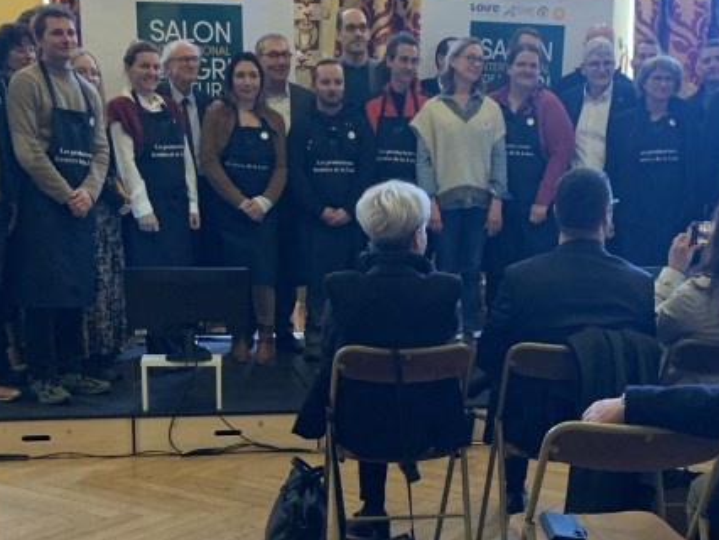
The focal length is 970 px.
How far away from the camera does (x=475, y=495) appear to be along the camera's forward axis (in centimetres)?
352

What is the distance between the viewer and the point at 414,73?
483 centimetres

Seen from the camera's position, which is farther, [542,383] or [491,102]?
[491,102]

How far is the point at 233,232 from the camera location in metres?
4.60

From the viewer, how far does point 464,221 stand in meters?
4.70

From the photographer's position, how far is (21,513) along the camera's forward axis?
131 inches

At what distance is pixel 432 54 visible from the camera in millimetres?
5319

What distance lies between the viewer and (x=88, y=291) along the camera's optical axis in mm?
4103

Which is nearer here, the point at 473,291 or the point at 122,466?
the point at 122,466

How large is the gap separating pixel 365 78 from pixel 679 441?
3.54m

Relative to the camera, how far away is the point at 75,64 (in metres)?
4.78

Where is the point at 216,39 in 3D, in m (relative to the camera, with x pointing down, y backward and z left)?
(-1.25, -5.27, 0.77)

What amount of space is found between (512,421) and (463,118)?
2166mm

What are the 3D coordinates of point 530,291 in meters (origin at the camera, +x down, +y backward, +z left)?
(0.06, -2.71, -0.48)

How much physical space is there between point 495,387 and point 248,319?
1.86 m

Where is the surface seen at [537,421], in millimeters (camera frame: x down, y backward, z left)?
(426, -2698, -502)

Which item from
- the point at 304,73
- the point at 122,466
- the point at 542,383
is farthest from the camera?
the point at 304,73

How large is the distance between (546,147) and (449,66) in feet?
2.07

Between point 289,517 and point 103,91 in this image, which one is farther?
point 103,91

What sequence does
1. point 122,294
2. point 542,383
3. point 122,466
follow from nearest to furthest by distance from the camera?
point 542,383 → point 122,466 → point 122,294

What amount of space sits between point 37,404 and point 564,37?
11.2ft

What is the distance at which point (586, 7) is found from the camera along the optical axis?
5417 millimetres

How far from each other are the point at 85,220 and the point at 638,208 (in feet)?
8.67
